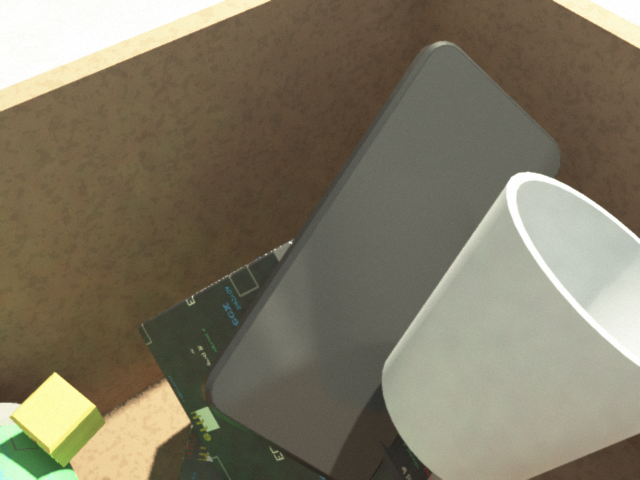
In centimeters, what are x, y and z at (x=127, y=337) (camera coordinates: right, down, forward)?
(-10.4, 5.3, 37.3)

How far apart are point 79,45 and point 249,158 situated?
0.385 m

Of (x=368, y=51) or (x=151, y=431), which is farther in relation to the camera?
(x=151, y=431)

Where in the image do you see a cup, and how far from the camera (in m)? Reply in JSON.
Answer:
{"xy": [524, 341], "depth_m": 0.174}

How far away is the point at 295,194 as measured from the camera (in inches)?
15.21

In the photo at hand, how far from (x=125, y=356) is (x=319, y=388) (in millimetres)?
180

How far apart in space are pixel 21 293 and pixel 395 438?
176 millimetres

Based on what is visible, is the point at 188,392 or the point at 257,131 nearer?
the point at 188,392

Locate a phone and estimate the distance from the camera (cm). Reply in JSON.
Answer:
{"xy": [372, 265], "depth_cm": 24.3}

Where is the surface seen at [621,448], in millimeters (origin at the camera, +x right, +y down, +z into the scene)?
(169, 117, 388)

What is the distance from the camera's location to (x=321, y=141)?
0.371 metres

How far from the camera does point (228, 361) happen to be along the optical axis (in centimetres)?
22.6

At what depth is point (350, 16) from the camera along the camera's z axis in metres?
0.325

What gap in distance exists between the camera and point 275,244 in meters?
0.405

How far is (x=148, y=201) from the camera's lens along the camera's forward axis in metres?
0.319

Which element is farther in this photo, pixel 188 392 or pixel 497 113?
pixel 188 392

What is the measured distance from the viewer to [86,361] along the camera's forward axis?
1.196ft

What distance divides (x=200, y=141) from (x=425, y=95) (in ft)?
0.381

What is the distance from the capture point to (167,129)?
29.9 cm
